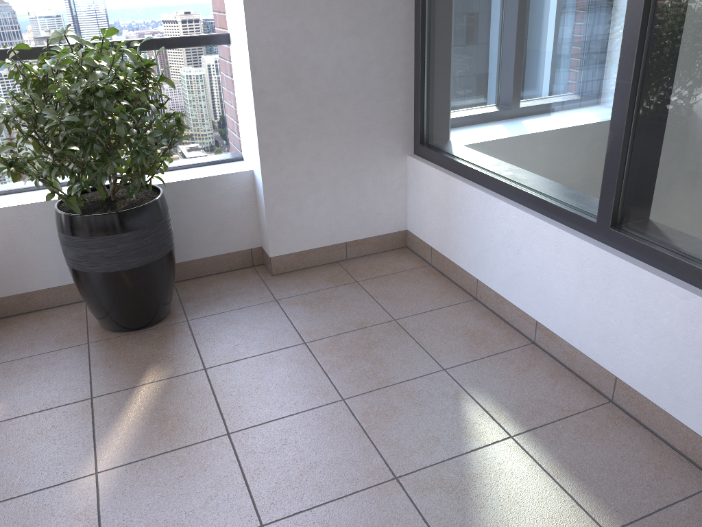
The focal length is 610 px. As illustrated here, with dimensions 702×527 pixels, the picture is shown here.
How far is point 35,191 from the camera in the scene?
272 centimetres

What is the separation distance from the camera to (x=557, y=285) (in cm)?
216

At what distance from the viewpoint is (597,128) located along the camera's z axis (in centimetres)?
193

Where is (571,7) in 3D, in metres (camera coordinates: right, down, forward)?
(0.70, -0.81, 1.93)

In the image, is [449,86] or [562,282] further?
[449,86]

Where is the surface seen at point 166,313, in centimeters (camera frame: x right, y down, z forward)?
(-80, 22, 265)

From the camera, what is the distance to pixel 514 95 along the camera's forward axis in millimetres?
2273

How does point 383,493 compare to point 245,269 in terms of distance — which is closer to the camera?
point 383,493

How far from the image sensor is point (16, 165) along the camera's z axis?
7.22 feet

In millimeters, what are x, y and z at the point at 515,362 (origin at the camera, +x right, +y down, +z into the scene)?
(607, 366, 2248)

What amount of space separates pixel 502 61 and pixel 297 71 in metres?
0.89

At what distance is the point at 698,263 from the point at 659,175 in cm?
27

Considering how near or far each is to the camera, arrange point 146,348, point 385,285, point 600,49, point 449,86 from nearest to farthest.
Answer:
point 600,49 → point 146,348 → point 449,86 → point 385,285

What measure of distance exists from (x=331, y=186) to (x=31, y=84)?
1.32 m

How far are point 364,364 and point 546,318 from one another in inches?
27.6

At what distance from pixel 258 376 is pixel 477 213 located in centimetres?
112

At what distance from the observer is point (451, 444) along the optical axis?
187 centimetres

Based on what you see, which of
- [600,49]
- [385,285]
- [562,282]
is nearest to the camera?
[600,49]

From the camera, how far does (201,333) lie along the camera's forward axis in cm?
253

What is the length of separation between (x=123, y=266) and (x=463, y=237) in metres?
1.43

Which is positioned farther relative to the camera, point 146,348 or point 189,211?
point 189,211

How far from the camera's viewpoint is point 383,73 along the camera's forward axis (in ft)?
9.25

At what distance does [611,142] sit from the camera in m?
1.85
